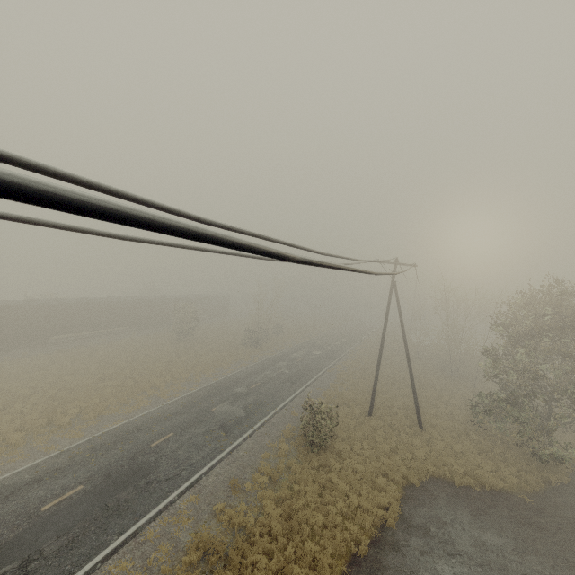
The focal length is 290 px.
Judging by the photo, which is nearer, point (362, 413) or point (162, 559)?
point (162, 559)

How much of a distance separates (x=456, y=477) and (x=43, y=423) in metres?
24.5

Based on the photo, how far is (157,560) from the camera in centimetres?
1009

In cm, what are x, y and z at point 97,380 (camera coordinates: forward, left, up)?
(2389, 1579, -773)

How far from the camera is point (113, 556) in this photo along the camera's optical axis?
10.0 metres

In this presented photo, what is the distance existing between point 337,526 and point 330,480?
2.97m

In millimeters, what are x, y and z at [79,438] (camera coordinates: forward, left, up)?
(16547, 11971, -8713)

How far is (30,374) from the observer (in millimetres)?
25078

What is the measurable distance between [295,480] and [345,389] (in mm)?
13612

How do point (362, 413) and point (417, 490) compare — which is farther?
point (362, 413)

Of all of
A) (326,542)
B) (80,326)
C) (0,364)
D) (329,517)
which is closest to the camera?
(326,542)

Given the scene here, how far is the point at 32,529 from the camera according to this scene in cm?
1055

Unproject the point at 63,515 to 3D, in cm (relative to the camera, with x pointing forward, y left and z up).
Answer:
(1125, 877, -891)

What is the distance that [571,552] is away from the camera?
39.4 feet

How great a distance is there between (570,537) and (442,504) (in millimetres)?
5114

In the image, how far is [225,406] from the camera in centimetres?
2136

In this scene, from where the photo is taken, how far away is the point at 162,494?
41.9 feet

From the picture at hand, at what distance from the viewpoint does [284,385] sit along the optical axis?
86.7 ft

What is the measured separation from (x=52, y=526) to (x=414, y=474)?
16376 millimetres

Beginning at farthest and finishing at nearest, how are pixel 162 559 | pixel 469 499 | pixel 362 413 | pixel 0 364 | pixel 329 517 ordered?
pixel 0 364
pixel 362 413
pixel 469 499
pixel 329 517
pixel 162 559

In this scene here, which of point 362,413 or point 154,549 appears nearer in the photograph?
point 154,549
